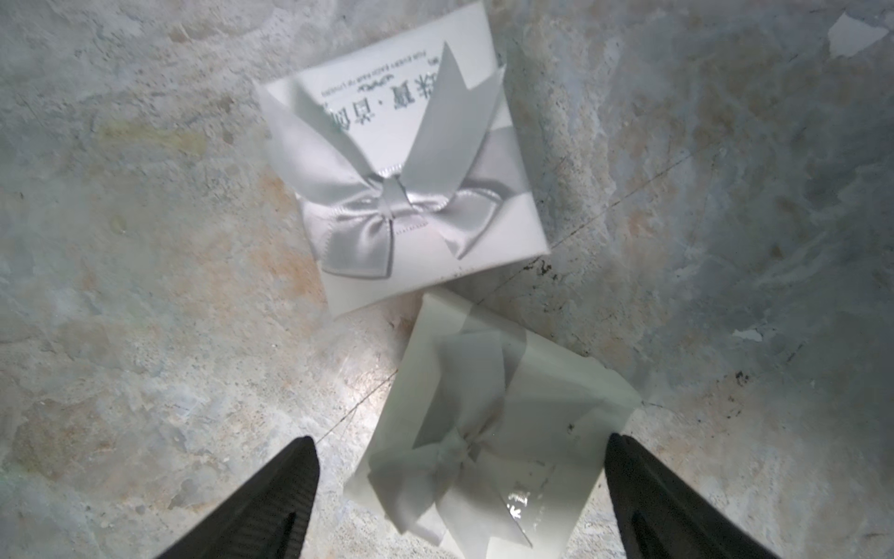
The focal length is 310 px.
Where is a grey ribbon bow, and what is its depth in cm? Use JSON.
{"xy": [461, 171], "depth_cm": 9.3}
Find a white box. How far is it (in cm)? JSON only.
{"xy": [349, 84], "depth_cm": 9.7}
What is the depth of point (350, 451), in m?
0.143
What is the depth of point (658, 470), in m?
0.077
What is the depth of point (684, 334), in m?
0.131
